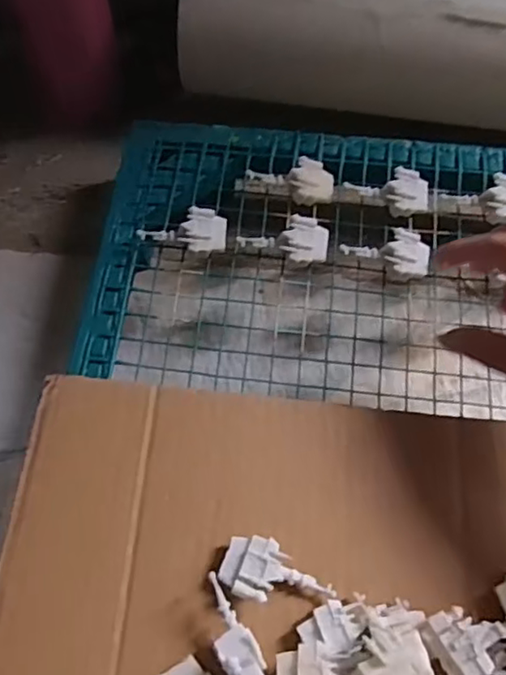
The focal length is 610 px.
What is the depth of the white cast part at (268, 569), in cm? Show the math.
Opposite edges: (230, 592), (331, 586)
Physical size ≈ 5.0 cm
Size in the image = √((331 − 230)² + (592 − 586)²) = 101 px
Depth = focal length × physical size ÷ size in the image = 610 × 5.0 ÷ 101 = 30.2 cm
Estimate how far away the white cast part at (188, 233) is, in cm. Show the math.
Opposite edges: (137, 230), (226, 248)
Physical size ≈ 5.6 cm
Size in the image = √((226 − 137)² + (248 − 230)²) = 91 px
Depth = focal length × physical size ÷ size in the image = 610 × 5.6 ÷ 91 = 37.5 cm
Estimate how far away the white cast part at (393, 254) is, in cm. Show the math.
Opposite edges: (341, 244), (428, 273)
Physical size ≈ 5.7 cm
Size in the image = √((428 − 341)² + (273 − 244)²) = 92 px
Depth = focal length × physical size ÷ size in the image = 610 × 5.7 ÷ 92 = 37.8 cm
